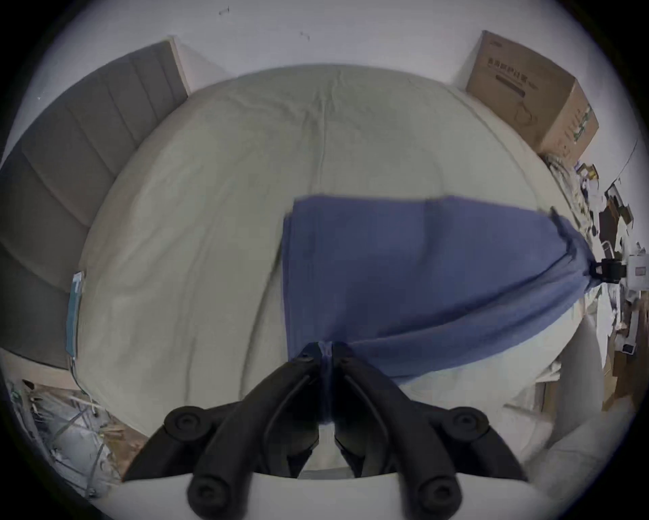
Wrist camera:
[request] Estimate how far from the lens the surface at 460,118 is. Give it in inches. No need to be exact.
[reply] 14 in
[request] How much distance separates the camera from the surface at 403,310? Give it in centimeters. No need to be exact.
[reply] 15 cm
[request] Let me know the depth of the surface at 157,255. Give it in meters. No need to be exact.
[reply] 0.18 m
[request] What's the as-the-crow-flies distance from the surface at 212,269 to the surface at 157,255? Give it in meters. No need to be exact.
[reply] 0.10 m
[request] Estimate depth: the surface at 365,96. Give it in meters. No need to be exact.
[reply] 0.35 m
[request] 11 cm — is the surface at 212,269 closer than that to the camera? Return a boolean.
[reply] false
